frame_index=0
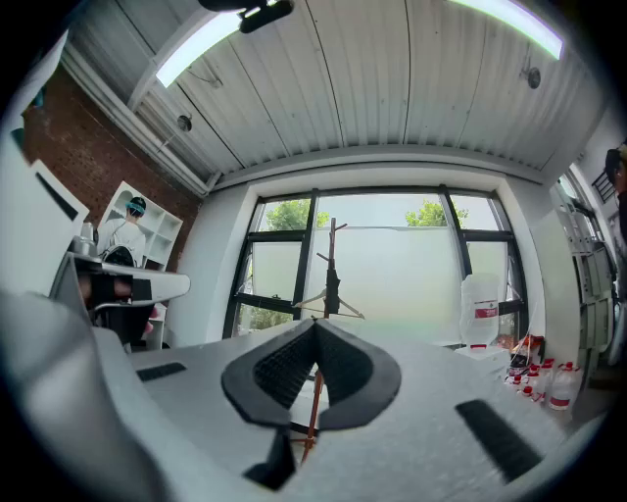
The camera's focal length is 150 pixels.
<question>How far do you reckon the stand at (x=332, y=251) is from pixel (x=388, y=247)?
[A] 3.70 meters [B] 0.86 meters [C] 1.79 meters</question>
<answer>[B] 0.86 meters</answer>
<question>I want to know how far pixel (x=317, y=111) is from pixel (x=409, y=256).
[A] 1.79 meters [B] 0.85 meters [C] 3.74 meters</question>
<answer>[A] 1.79 meters</answer>
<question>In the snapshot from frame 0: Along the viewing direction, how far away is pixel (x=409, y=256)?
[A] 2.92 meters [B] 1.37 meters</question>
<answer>[B] 1.37 meters</answer>
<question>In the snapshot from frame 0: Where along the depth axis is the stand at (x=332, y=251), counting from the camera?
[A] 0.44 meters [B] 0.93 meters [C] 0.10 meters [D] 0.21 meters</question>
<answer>[B] 0.93 meters</answer>
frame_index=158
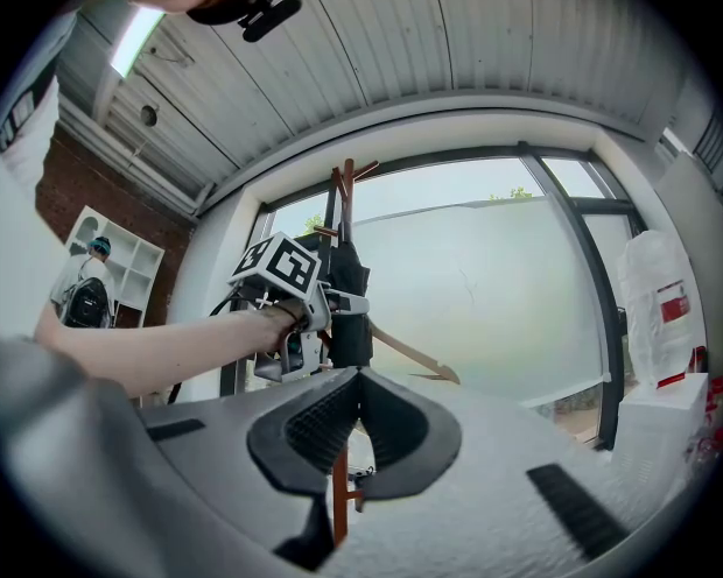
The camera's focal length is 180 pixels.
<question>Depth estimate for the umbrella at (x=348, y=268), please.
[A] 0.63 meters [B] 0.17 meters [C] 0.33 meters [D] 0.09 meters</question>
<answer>[C] 0.33 meters</answer>
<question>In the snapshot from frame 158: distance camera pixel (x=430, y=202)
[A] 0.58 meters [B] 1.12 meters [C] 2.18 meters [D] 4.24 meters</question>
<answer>[B] 1.12 meters</answer>
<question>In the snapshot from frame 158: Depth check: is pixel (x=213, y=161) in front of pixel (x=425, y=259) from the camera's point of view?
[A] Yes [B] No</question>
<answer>[B] No</answer>
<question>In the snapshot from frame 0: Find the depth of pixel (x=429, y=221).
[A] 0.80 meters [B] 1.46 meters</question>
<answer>[B] 1.46 meters</answer>
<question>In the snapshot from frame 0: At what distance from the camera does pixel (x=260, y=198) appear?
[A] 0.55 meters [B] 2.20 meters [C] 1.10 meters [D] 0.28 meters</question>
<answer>[B] 2.20 meters</answer>
